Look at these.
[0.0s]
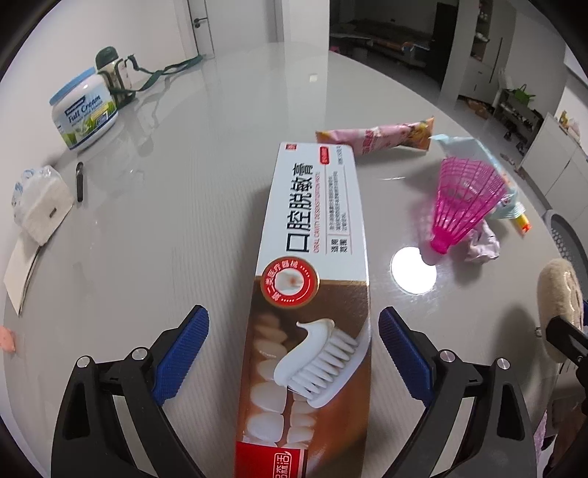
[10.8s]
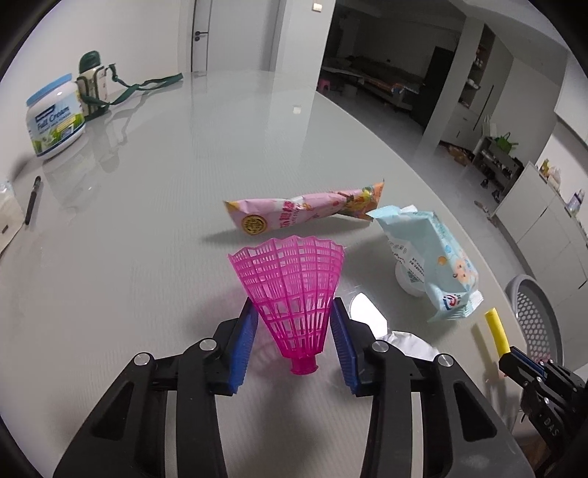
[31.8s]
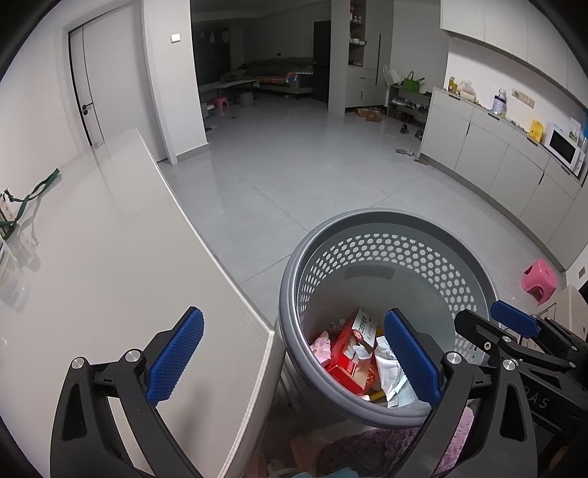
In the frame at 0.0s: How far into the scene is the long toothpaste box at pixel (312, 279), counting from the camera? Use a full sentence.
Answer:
In camera coordinates, the long toothpaste box at pixel (312, 279) has a depth of 3.8 inches.
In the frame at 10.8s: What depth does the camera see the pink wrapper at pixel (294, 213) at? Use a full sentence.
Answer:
The distance from the camera to the pink wrapper at pixel (294, 213) is 6.4 inches.
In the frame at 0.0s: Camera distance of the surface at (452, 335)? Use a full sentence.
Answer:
The camera sees the surface at (452, 335) at a depth of 4.4 inches.
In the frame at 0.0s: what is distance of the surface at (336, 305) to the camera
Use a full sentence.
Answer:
The picture puts the surface at (336, 305) at a depth of 3.6 inches.
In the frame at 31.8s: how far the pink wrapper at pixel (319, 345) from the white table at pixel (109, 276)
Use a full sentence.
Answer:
distance from the pink wrapper at pixel (319, 345) to the white table at pixel (109, 276) is roughly 12.5 inches
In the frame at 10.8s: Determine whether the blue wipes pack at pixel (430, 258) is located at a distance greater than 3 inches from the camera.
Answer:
yes
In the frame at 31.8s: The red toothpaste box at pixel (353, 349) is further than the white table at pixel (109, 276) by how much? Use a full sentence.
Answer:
Depth-wise, the red toothpaste box at pixel (353, 349) exceeds the white table at pixel (109, 276) by 3.9 inches.
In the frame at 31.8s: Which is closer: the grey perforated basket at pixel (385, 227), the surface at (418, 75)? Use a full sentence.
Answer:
Of the grey perforated basket at pixel (385, 227) and the surface at (418, 75), the camera is closer to the grey perforated basket at pixel (385, 227).
